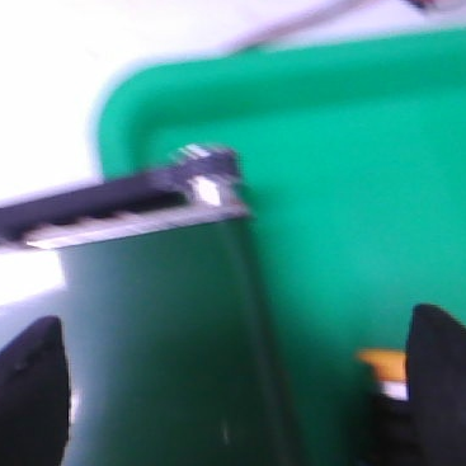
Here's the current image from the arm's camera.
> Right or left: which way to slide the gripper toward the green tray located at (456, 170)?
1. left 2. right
2. right
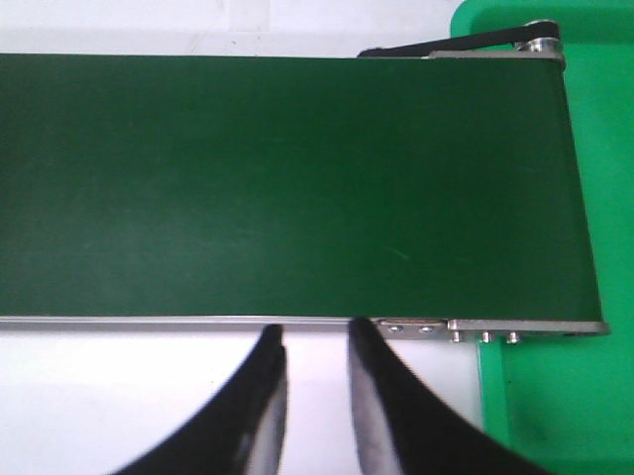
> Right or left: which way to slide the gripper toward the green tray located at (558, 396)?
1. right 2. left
1. right
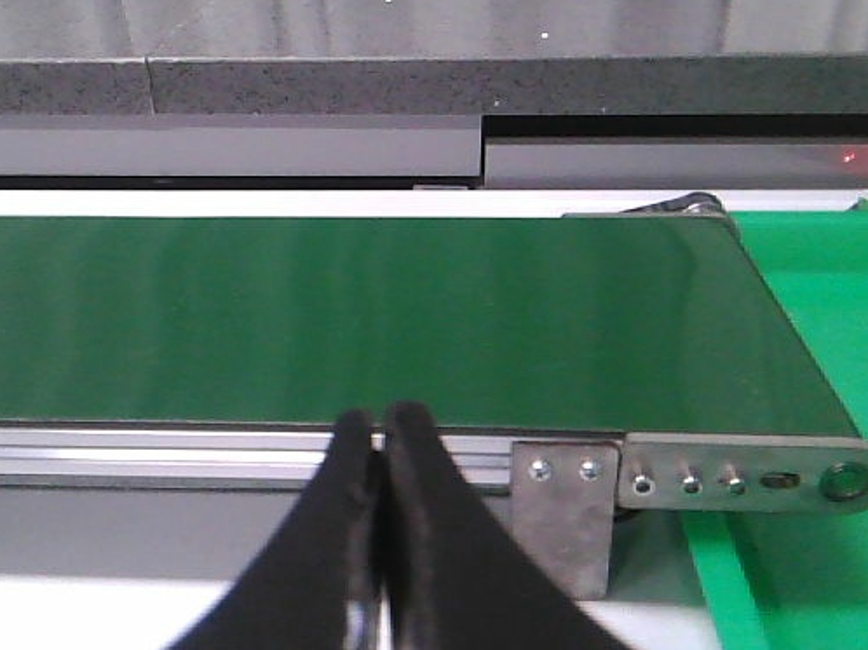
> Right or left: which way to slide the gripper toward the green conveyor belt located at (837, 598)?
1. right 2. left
1. right
